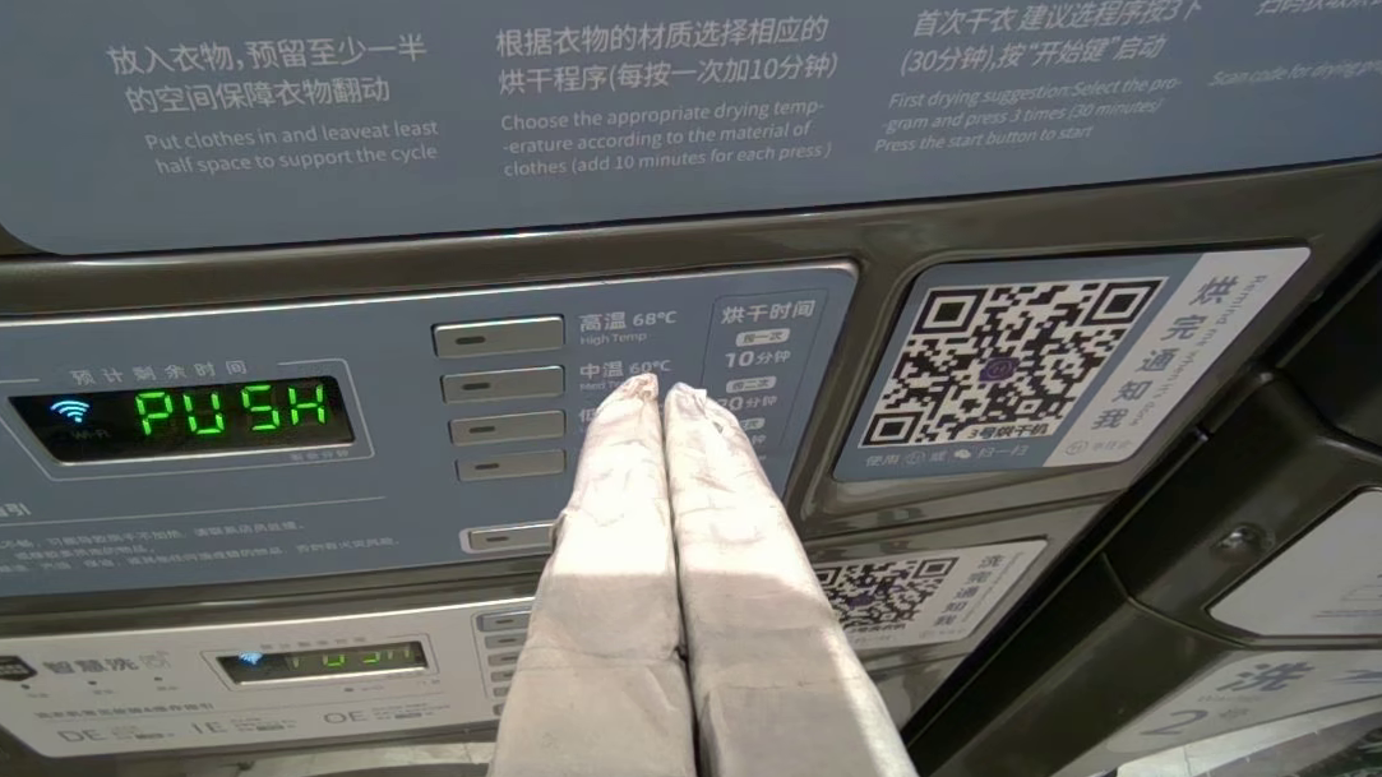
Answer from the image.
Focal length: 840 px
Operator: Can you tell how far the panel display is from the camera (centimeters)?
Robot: 19.0
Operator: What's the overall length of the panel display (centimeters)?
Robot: 7.0
